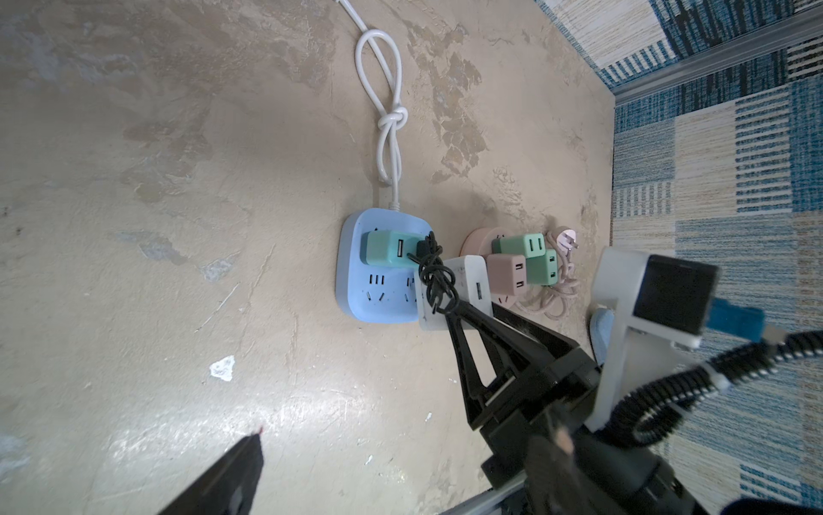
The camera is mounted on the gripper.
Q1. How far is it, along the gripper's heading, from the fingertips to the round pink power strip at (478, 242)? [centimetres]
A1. ~27.1 centimetres

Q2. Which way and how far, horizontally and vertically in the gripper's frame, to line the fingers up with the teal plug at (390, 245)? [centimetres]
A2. 0.6 centimetres to the left and 2.1 centimetres down

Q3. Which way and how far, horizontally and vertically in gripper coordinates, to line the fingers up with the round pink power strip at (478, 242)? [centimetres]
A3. 10.4 centimetres to the right and 7.0 centimetres down

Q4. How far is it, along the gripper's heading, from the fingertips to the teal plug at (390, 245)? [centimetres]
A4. ~16.1 centimetres

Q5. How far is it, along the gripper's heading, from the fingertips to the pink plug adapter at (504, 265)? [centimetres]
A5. ~24.0 centimetres

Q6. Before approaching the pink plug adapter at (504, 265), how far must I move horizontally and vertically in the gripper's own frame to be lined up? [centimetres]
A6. 12.9 centimetres to the right and 8.4 centimetres down

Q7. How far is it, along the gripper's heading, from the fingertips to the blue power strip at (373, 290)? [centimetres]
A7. ~16.5 centimetres

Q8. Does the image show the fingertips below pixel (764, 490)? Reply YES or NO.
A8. NO

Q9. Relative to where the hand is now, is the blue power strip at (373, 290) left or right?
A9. left

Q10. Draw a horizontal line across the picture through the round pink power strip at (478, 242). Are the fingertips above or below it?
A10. below

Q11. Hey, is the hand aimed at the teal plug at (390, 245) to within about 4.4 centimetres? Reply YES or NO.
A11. YES

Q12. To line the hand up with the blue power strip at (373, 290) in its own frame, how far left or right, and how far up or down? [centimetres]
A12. 2.3 centimetres to the left and 6.7 centimetres down

